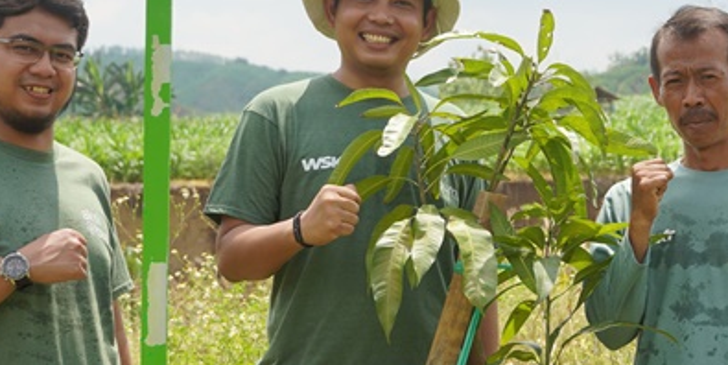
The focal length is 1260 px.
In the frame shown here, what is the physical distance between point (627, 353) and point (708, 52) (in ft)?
9.47

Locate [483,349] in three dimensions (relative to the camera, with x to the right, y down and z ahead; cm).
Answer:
(27, 37, 281)

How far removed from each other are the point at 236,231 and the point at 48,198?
389 millimetres

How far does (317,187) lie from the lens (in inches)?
105

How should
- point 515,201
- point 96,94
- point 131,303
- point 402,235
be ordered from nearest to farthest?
point 402,235
point 131,303
point 515,201
point 96,94

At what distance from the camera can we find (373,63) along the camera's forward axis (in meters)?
2.71

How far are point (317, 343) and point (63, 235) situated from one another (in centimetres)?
55

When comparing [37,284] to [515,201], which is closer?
[37,284]

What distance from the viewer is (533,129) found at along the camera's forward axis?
238cm

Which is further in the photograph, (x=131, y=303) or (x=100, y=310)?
(x=131, y=303)

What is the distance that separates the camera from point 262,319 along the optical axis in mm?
5905

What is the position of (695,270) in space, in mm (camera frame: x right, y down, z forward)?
(697, 185, 2604)

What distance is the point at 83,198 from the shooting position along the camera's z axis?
275 cm

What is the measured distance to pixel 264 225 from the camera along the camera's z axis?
2.61 metres

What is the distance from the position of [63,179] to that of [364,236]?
0.64m

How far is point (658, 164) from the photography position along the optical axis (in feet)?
7.97

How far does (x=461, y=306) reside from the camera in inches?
93.2

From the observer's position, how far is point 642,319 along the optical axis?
8.67 feet

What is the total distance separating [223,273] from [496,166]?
611mm

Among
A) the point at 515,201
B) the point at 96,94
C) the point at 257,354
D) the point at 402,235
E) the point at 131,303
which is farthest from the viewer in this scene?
the point at 96,94

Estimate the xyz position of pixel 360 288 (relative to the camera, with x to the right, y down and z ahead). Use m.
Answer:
(-0.01, 0.22, 2.64)

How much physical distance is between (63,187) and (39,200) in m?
0.08

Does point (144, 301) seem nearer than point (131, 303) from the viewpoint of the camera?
Yes
